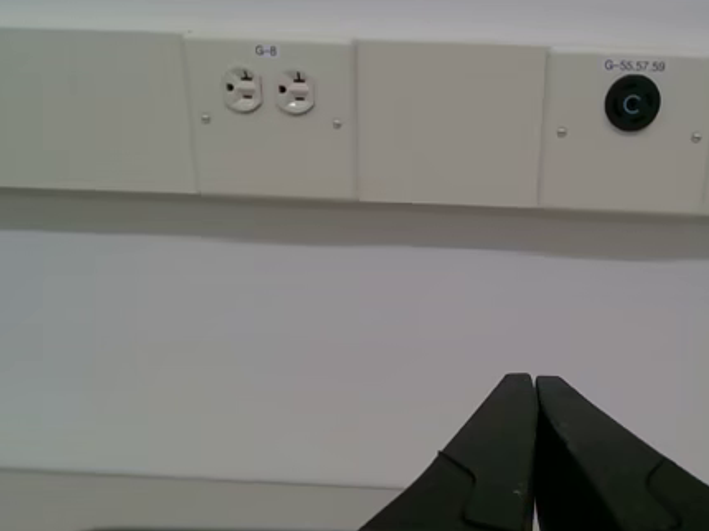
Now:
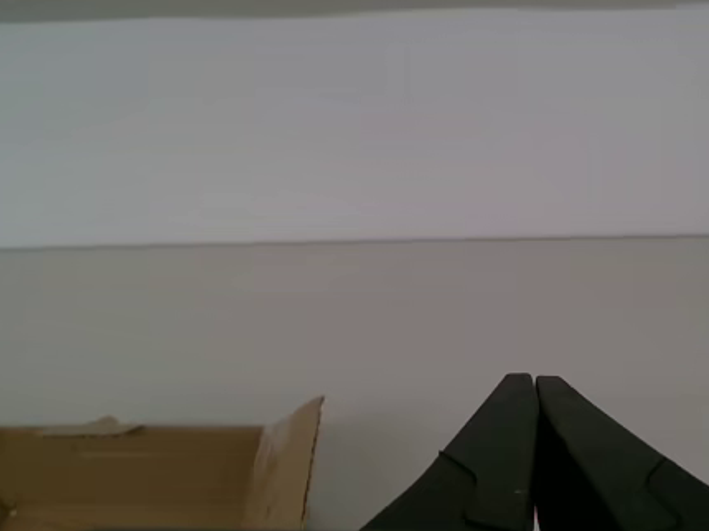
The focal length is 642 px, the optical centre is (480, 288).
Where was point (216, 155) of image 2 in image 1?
[197, 371]
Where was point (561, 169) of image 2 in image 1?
hidden
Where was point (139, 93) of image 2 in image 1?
[132, 301]
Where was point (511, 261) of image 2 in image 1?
hidden
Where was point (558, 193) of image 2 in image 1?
hidden
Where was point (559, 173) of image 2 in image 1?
hidden
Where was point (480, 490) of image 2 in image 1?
on the gripper
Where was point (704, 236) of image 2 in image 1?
out of view
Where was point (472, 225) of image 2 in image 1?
hidden
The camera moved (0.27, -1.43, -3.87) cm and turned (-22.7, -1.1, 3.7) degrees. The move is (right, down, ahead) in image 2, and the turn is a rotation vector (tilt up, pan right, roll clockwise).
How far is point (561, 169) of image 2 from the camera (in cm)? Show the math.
In image 1: hidden, so can't triangulate
Estimated depth ≈ 67.7 cm
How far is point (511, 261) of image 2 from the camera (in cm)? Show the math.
In image 1: hidden, so can't triangulate
Estimated depth ≈ 69.1 cm
